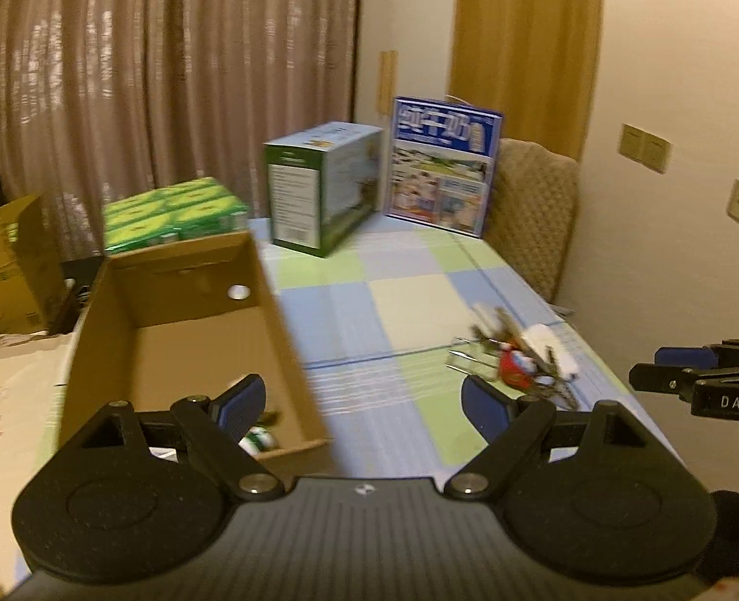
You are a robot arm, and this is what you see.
Input: Which is farther away in this picture, the blue printed box at (x=441, y=168) or the padded chair at (x=533, y=217)?
Output: The padded chair
Input: Estimate the real-world distance between the blue printed box at (x=441, y=168) and the flat green pack at (x=172, y=214).
Output: 21 inches
Input: Which has more distance from the camera: the flat green pack at (x=172, y=214) or pixel (x=160, y=130)?
Output: Pixel (x=160, y=130)
Input: what depth is pixel (x=116, y=170) at
Output: 49 inches
Input: Where along the depth axis is pixel (x=429, y=75), counting from the camera?
Output: 31 inches
Input: i need the depth for pixel (x=100, y=111)
Output: 41 inches
